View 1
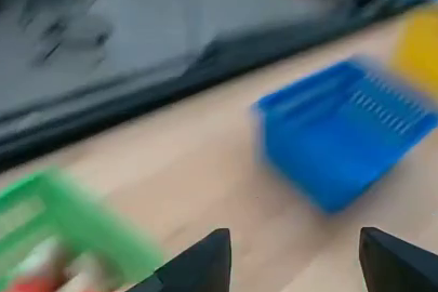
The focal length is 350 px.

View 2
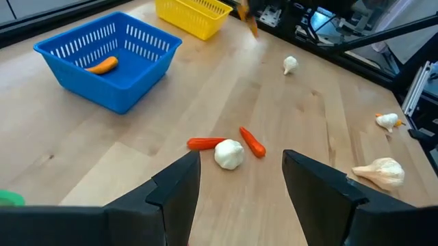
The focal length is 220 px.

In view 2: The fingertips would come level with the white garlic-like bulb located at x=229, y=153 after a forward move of 14.0 centimetres.
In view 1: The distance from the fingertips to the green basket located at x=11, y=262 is 19.9 centimetres.
